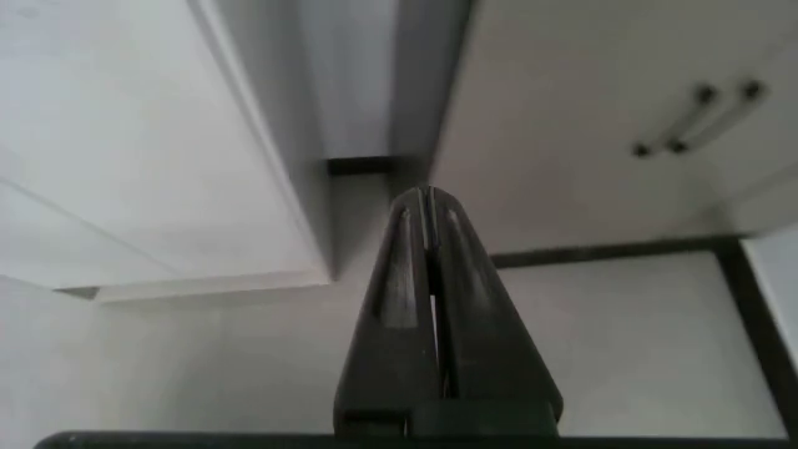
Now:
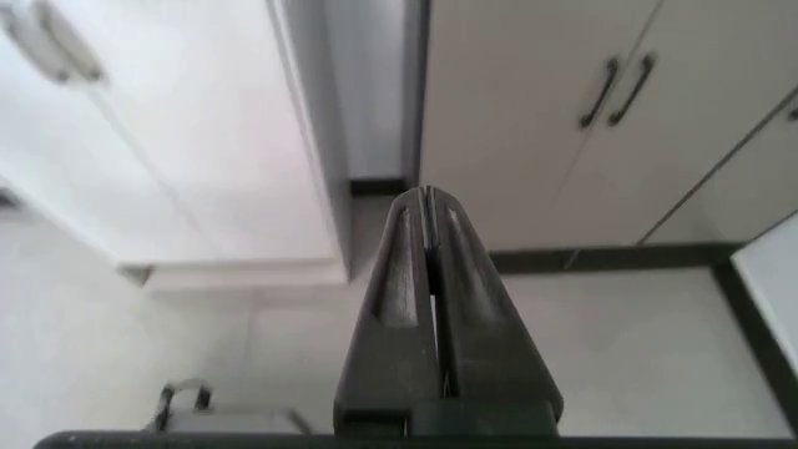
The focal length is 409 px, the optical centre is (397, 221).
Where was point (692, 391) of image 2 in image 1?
[691, 382]
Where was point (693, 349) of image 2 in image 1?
[693, 341]
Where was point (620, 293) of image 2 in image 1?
[623, 288]
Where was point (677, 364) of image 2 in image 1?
[678, 357]
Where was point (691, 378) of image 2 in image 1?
[690, 370]
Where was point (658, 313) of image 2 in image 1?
[661, 306]
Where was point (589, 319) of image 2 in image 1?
[592, 318]
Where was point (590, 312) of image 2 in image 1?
[593, 310]
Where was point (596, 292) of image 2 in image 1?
[599, 288]
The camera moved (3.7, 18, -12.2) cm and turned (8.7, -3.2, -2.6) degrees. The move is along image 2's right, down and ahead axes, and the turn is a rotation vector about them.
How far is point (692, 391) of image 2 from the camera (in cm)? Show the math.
Match in image 1: (691, 382)
Lens distortion: small
Corrected for the turn = (691, 382) rotated by (-8.7, 3.2, 2.6) degrees = (743, 485)
Shift in y = 485 − 391 = 94 px
Pixels from centre = 485 − 221 = 264 px
Depth = (focal length × move down − pixels from centre × move ahead) ÷ shift = (409 × 18 − 264 × (-12.2)) ÷ 94 = (7362 − (-3220.8)) ÷ 94 = 10582.8 ÷ 94 = 112.6 cm
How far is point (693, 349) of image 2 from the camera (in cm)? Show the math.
Match in image 1: (693, 341)
Lens distortion: small
Corrected for the turn = (693, 341) rotated by (-8.7, 3.2, 2.6) degrees = (742, 435)
Shift in y = 435 − 349 = 86 px
Pixels from centre = 435 − 221 = 214 px
Depth = (focal length × move down − pixels from centre × move ahead) ÷ shift = (409 × 18 − 214 × (-12.2)) ÷ 86 = (7362 − (-2610.8)) ÷ 86 = 9972.8 ÷ 86 = 116.0 cm
